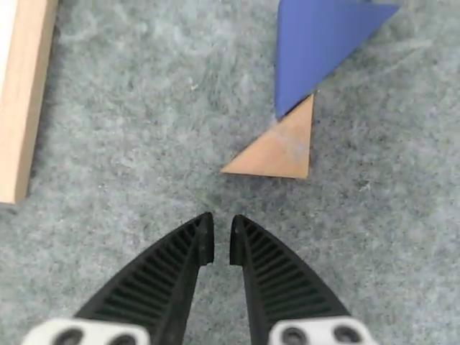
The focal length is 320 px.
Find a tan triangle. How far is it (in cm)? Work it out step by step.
Location: (280, 151)
Opposite edges: (266, 131), (304, 178)
Span in pixels = sqrt((304 - 266)^2 + (178 - 131)^2) = 60 px
Actual span ≈ 2.4 cm
Distance from the camera = focal length * actual span / span in pixels = 320 * 2.4 / 60 = 12.8 cm
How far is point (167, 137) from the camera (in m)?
0.134
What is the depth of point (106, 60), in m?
0.129
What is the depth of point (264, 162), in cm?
13.0
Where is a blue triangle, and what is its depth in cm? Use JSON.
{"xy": [323, 43], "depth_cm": 12.9}
